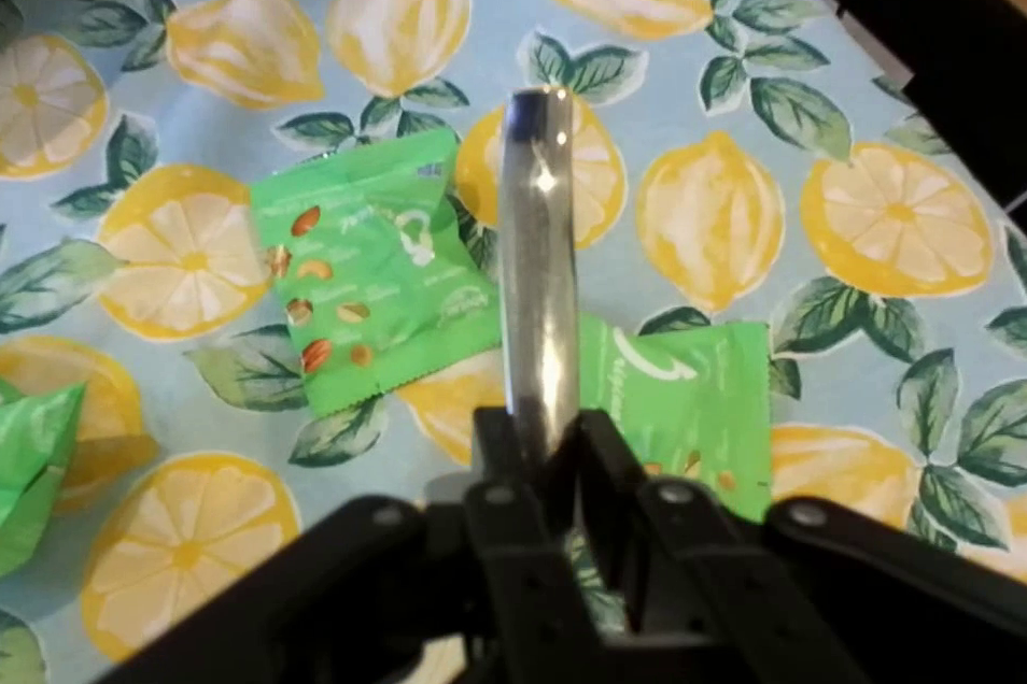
Teleop here, how wide is the metal spoon at (538, 253) so I can set the jaws?
16 mm.

What's your best estimate of how long the metal spoon at (538, 253) is?
77 mm.

The metal spoon at (538, 253) — depth?
159 mm.

